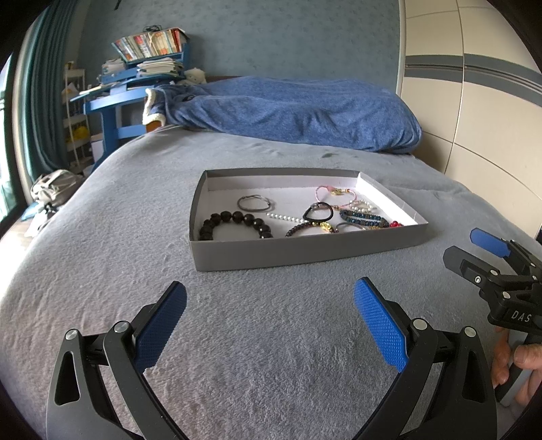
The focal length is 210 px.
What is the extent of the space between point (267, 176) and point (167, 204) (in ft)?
0.549

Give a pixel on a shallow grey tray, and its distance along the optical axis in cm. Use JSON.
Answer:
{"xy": [305, 251], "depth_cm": 19.2}

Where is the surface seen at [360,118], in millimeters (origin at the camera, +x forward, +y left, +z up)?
(851, -433, 505)

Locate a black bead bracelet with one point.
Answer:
(236, 219)

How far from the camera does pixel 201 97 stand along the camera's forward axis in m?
0.814

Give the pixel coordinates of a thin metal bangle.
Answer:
(253, 203)

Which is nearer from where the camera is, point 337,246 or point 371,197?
point 337,246

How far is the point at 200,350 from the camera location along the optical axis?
0.120 metres

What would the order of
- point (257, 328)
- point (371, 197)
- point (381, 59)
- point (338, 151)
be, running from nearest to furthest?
point (257, 328), point (371, 197), point (338, 151), point (381, 59)

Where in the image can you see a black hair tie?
(318, 213)

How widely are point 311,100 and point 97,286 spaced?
1101 mm

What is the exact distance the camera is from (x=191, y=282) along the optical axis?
0.172m

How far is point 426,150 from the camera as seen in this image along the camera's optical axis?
4.212 feet

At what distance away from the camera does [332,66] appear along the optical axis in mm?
1343

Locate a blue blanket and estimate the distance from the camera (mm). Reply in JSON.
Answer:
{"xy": [295, 111], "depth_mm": 840}

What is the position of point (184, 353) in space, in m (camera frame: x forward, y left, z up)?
(0.115, 0.060, -0.091)

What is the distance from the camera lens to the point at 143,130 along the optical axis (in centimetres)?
131.8

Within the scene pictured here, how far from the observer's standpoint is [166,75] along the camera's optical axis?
0.843 meters

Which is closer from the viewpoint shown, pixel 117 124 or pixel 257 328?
pixel 257 328

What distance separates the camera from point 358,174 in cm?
37.7

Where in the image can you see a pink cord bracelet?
[333, 192]

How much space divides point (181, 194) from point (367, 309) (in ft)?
1.021

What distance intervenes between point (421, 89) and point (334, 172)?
1.787m
